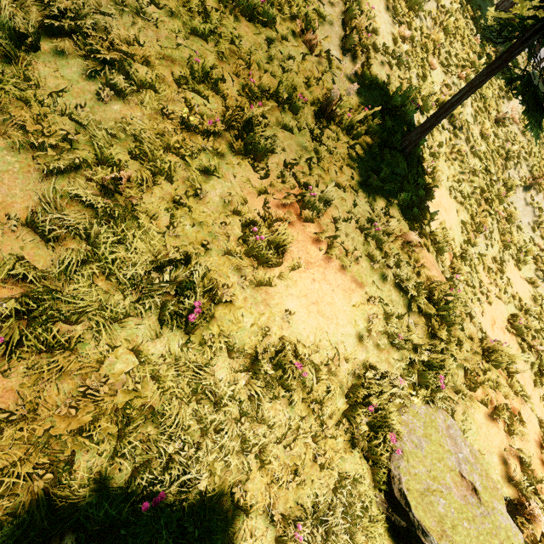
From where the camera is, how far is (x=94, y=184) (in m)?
2.44

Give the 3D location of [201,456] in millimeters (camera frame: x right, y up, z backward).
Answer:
(-574, -1506, -2227)

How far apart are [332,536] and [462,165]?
1047 cm

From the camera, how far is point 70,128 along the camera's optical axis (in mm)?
2455

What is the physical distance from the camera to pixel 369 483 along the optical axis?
10.2ft

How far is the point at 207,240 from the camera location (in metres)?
2.74

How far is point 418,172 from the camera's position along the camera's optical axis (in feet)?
18.6

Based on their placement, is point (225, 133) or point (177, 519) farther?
point (225, 133)

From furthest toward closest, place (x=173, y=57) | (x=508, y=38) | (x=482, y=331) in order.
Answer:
(x=482, y=331), (x=508, y=38), (x=173, y=57)

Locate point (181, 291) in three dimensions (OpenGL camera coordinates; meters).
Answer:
(-0.85, -0.18, -2.54)

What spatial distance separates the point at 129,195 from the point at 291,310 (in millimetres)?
2006

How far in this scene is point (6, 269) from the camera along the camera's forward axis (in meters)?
1.99

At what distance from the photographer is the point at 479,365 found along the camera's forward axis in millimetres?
4426

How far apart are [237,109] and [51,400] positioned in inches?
132

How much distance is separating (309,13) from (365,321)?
5.25 m

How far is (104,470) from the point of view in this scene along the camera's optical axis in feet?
6.70

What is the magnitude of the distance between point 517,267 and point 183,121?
41.1ft

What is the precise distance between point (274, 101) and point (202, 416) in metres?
4.16

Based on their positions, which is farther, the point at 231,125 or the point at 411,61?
the point at 411,61

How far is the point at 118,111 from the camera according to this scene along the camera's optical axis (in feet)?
8.91

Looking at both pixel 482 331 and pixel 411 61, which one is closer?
pixel 482 331

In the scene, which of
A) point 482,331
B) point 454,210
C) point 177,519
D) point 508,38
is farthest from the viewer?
point 454,210

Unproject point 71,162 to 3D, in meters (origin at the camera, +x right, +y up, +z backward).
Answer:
(-1.80, 0.98, -2.45)
